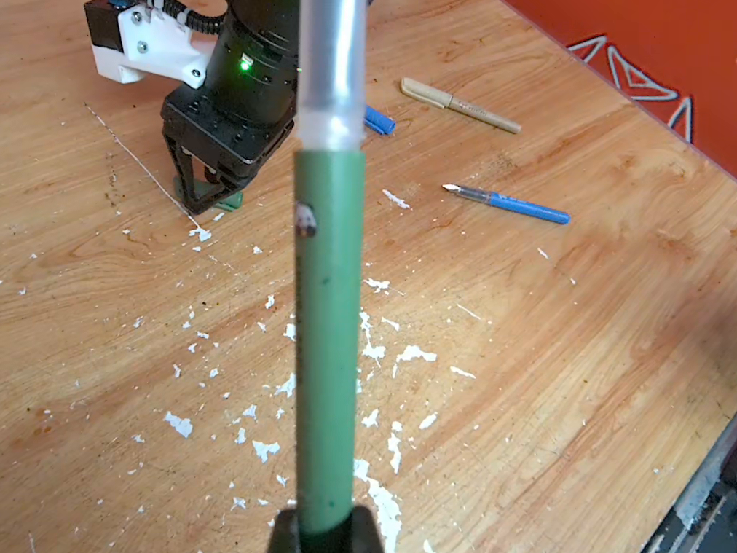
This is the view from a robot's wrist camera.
The spot at pixel column 179, row 127 lies at roughly 0.30m from the camera.
The distance from the camera to the blue pen @ column 510, row 204 is 0.47m.
The beige pen @ column 457, row 104 has a depth from the camera of 0.54m.
When the spot at pixel column 617, row 275 and the spot at pixel column 186, row 25 are compared by camera distance, the farther is the spot at pixel column 617, row 275.
Of the spot at pixel column 696, row 136 and the spot at pixel column 254, row 454, the camera is closer to the spot at pixel column 254, row 454.
The blue pen @ column 510, row 204 and the beige pen @ column 457, row 104 sit about 0.13m from each other.
A string stretched from the spot at pixel column 682, row 428 to the spot at pixel column 254, row 454 would measure 0.32m.
The distance from the camera to the spot at pixel column 167, row 256 is 0.36m.
